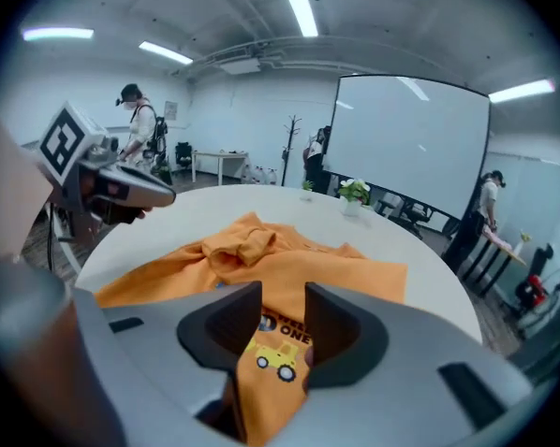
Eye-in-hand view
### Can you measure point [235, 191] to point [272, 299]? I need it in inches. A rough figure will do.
Roughly 21 in.

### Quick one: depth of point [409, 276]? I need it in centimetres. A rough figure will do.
Roughly 25 cm.

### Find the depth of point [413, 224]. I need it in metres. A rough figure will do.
Depth: 2.21 m.

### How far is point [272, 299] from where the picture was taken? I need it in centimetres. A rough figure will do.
Close to 17 cm.

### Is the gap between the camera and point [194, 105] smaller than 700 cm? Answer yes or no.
Yes.

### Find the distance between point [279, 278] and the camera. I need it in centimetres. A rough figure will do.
19 cm.

